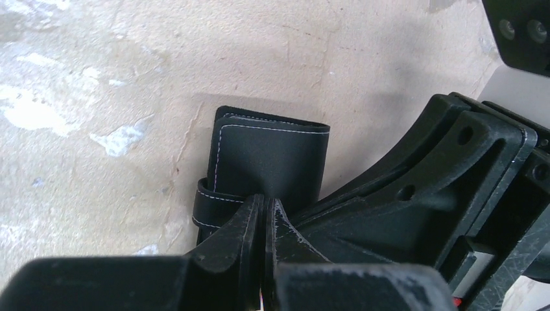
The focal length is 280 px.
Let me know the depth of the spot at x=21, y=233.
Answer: Roughly 13.2cm
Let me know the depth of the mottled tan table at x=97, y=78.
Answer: Roughly 13.2cm
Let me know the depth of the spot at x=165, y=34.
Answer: Roughly 14.1cm
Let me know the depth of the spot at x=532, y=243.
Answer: Roughly 10.8cm
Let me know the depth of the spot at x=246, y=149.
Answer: Roughly 15.0cm
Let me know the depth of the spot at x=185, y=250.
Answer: Roughly 17.0cm
